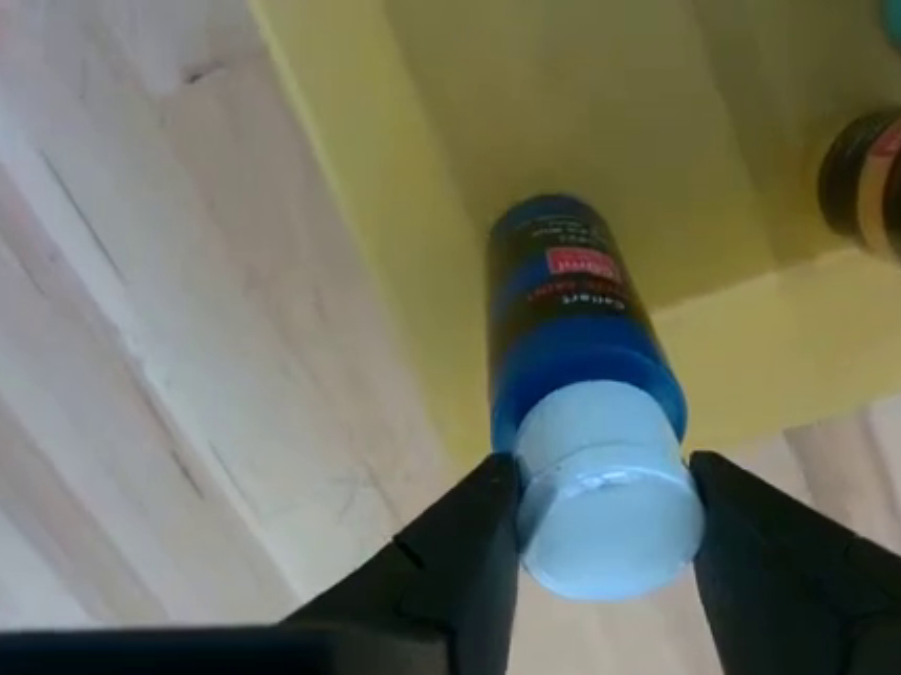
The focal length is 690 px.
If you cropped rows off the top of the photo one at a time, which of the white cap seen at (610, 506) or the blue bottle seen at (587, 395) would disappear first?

The blue bottle

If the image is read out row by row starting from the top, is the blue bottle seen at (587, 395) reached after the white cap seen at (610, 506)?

No

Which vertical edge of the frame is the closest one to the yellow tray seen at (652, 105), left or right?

Right

